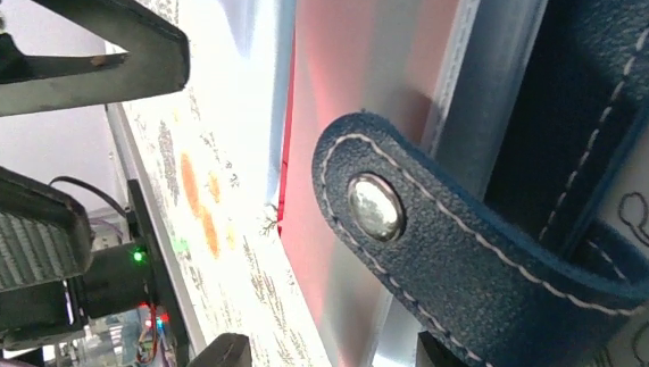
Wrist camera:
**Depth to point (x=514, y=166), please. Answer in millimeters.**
66 millimeters or so.

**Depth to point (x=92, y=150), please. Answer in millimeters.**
731 millimeters or so.

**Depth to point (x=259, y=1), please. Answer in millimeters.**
125 millimeters or so.

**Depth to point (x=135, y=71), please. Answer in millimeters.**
128 millimeters or so.

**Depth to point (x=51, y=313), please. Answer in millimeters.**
395 millimeters or so.

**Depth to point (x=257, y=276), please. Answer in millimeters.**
203 millimeters or so.

